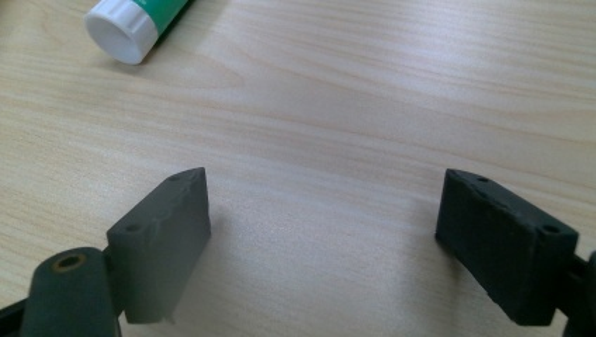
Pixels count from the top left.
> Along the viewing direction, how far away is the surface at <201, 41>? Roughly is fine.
Approximately 150 millimetres
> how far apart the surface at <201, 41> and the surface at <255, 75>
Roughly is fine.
Approximately 36 millimetres
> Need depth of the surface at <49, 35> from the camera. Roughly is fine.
Approximately 152 millimetres
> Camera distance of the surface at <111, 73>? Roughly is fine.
Approximately 140 millimetres
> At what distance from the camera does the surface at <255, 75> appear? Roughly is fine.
Approximately 139 millimetres
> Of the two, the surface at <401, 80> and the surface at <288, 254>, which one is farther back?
The surface at <401, 80>
